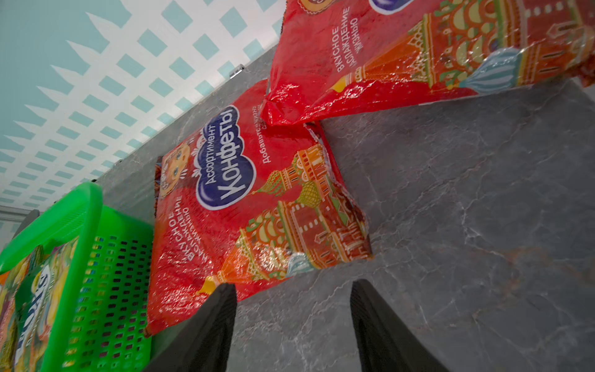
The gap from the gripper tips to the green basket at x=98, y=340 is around two hundred thirteen millimetres.
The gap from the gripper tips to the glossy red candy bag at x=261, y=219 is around eighty-five millimetres.
